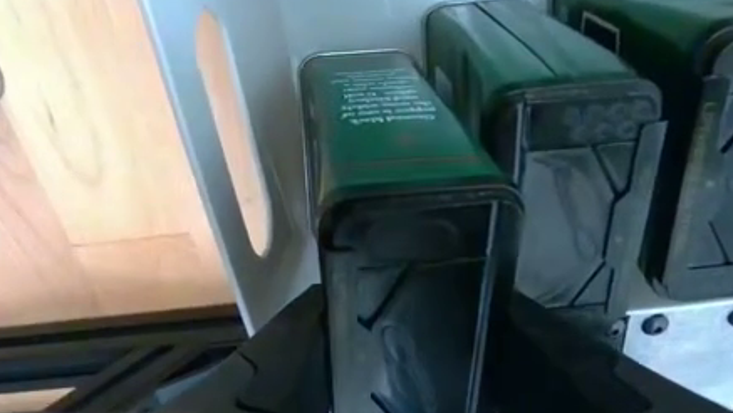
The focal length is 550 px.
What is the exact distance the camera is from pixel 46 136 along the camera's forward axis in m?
0.184

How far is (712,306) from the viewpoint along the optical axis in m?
0.193

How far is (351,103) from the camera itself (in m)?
0.108

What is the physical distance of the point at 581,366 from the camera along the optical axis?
7.2 cm

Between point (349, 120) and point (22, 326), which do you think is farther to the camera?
point (22, 326)

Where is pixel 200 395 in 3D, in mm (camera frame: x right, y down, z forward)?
(-19, 22, 63)

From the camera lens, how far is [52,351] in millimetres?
219

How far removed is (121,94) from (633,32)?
14.9 cm

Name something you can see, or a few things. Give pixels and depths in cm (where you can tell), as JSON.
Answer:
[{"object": "dark green tin", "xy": [398, 227], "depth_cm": 7.8}, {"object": "white bin", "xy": [183, 9]}]

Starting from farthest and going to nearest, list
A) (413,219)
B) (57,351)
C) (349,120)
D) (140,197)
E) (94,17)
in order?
1. (57,351)
2. (140,197)
3. (94,17)
4. (349,120)
5. (413,219)

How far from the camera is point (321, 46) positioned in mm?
163

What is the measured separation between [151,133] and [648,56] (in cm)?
14.9

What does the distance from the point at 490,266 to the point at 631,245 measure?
0.040 m

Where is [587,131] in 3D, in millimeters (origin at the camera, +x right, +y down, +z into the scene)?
(38, -13, 95)

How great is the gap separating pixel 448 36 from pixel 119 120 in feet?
0.373

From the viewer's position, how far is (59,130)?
18.3cm

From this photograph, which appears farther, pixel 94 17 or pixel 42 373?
pixel 42 373

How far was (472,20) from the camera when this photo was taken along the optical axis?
131 mm
